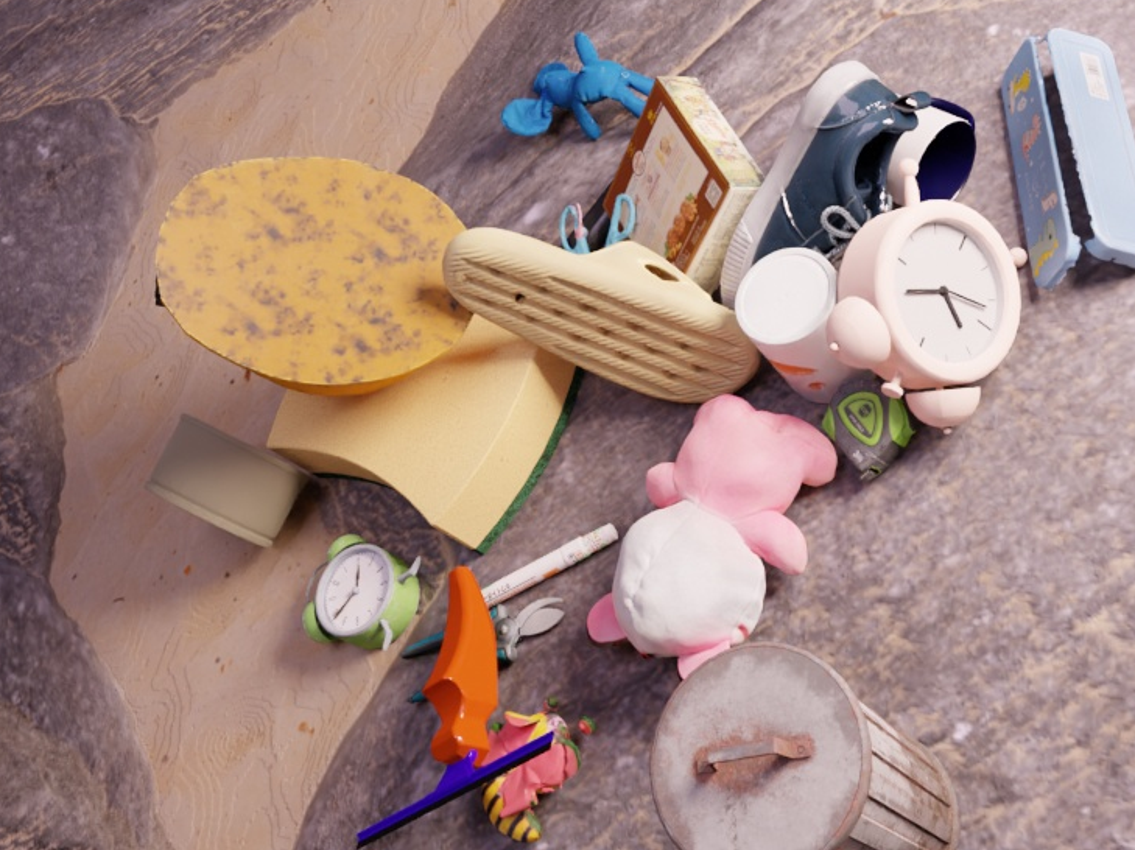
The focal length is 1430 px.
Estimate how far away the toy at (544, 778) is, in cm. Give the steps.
Edges: (557, 699), (490, 821)
Physical size parallel to the image plane ≈ 10.2 cm
Size in the image = √((557 - 490)² + (821 - 699)²) = 139 px
Depth = focal length × physical size / size in the image = 1430 × 10.2 / 139 = 104.9 cm
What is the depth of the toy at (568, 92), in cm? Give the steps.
Edges: (591, 39), (506, 129)
Physical size parallel to the image plane ≈ 11.5 cm
Size in the image = √((591 - 506)² + (129 - 39)²) = 124 px
Depth = focal length × physical size / size in the image = 1430 × 11.5 / 124 = 132.6 cm
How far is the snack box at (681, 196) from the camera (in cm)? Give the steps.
Edges: (706, 91), (638, 243)
Physical size parallel to the image plane ≈ 13.8 cm
Size in the image = √((706 - 638)² + (243 - 91)²) = 167 px
Depth = focal length × physical size / size in the image = 1430 × 13.8 / 167 = 118.2 cm
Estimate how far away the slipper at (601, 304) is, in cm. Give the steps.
Edges: (460, 233), (752, 378)
Physical size parallel to the image plane ≈ 26.0 cm
Size in the image = √((752 - 460)² + (378 - 233)²) = 326 px
Depth = focal length × physical size / size in the image = 1430 × 26.0 / 326 = 114.0 cm
